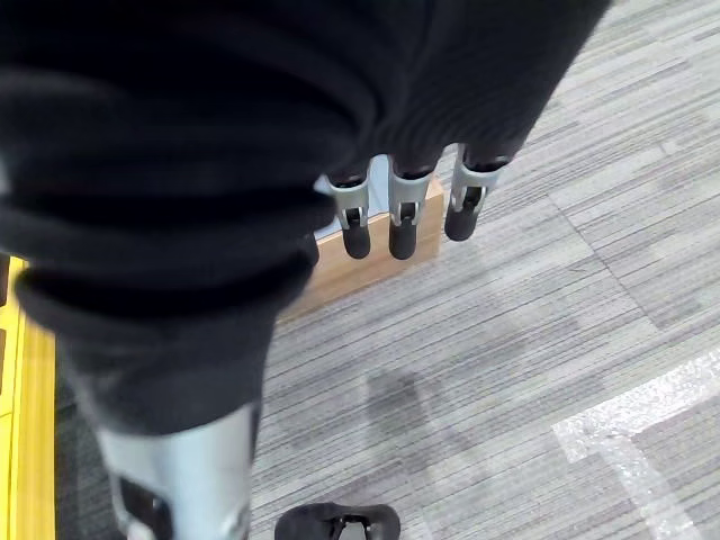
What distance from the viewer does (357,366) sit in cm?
61.1

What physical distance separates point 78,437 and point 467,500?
625 millimetres

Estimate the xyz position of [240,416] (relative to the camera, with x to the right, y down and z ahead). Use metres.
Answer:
(-0.022, 0.027, 0.075)

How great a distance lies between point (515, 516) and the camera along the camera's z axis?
19.49 inches

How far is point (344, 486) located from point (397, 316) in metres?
0.284

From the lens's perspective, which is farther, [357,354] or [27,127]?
[357,354]

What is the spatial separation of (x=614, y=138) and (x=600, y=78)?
0.155 meters

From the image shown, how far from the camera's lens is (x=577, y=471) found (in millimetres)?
505

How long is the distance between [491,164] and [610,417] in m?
0.568

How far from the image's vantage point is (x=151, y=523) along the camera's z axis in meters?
0.082

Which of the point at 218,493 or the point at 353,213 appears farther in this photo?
the point at 353,213

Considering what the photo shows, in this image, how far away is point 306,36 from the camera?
0.050 metres

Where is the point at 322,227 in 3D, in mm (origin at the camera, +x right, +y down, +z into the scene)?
(-4, -13, 74)

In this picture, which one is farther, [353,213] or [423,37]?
[353,213]

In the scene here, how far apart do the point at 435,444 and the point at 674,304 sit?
43.7 cm

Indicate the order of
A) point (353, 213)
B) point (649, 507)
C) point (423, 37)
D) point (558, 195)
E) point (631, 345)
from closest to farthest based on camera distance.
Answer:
1. point (423, 37)
2. point (353, 213)
3. point (649, 507)
4. point (631, 345)
5. point (558, 195)

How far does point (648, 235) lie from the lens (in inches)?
23.97

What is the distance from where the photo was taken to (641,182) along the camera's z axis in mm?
639

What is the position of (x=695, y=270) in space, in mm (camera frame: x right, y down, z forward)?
(568, -29, 569)

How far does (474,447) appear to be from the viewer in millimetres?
538

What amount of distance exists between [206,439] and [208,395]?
1.3 centimetres

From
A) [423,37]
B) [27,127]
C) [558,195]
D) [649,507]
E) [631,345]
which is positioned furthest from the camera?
[558,195]

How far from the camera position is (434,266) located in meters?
0.672
